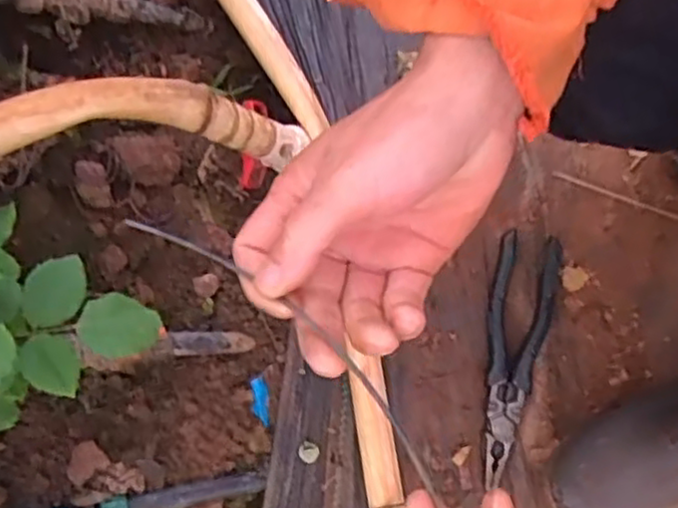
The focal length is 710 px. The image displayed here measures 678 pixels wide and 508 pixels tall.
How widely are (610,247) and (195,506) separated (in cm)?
42.6

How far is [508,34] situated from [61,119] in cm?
27.1

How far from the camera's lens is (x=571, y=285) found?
0.65 m

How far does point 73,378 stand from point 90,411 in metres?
0.18

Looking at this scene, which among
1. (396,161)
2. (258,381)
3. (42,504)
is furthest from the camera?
(258,381)

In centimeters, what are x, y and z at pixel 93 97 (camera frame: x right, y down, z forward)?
(-14.7, -9.4, 42.7)

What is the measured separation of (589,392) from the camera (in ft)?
2.06

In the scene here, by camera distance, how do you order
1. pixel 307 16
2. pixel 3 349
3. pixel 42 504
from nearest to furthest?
pixel 3 349 → pixel 42 504 → pixel 307 16

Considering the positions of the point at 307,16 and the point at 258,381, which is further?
the point at 307,16

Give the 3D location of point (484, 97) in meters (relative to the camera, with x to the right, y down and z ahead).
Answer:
(0.056, -0.061, 0.279)

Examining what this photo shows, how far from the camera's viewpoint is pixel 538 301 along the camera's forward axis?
0.63 meters

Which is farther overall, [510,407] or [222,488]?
[510,407]

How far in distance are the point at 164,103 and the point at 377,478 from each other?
0.34 meters

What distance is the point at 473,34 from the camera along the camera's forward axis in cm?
27.9

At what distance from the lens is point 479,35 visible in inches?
10.95

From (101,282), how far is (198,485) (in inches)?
6.97

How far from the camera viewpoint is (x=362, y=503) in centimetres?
58.8

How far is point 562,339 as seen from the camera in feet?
2.10

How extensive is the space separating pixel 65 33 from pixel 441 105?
412mm

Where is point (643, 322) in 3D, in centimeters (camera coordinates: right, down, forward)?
(27.5, 6.2, 64.4)

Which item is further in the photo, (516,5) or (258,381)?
(258,381)

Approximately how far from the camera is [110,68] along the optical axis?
0.62 meters

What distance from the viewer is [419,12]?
0.945 feet
